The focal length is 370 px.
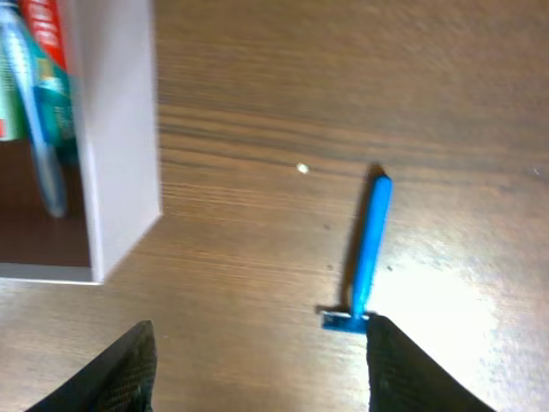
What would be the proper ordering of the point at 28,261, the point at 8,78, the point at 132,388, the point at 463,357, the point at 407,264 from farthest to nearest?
the point at 463,357 → the point at 407,264 → the point at 8,78 → the point at 28,261 → the point at 132,388

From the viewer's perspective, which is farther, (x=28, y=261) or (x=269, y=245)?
(x=269, y=245)

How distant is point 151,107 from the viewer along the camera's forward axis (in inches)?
8.54

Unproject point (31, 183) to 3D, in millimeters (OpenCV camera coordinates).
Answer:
(-166, -15, 241)

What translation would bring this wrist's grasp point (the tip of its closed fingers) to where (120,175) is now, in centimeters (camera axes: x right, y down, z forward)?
(-6.6, -4.9, 7.8)

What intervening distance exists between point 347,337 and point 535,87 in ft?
0.649

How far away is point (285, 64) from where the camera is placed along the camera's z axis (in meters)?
0.218

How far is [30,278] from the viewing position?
6.51 inches

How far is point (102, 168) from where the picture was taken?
15.2 centimetres

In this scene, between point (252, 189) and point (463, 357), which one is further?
point (463, 357)

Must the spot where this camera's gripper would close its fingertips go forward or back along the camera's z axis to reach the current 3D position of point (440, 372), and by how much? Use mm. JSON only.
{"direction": "back", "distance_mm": 26}

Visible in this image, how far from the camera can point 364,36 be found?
212mm

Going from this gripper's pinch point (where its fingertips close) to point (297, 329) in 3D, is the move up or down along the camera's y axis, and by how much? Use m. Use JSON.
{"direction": "down", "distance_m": 0.056}

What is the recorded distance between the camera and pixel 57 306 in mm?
276

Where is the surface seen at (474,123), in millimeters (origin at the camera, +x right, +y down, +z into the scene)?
(117, -49, 227)

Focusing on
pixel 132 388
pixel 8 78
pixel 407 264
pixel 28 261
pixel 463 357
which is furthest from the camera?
pixel 463 357

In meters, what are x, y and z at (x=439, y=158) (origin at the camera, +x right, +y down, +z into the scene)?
(0.101, -0.029, 0.234)

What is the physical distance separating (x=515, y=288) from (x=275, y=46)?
22.6 cm

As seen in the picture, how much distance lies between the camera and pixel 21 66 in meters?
0.196

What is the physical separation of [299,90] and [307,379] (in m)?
0.215

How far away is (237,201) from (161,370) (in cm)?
15.8

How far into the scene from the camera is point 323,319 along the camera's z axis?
0.273m

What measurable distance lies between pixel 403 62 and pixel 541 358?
0.768 feet

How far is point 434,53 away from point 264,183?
123 millimetres

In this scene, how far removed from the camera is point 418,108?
22.5 centimetres

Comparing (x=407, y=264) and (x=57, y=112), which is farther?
(x=407, y=264)

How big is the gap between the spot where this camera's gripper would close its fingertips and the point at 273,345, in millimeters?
200
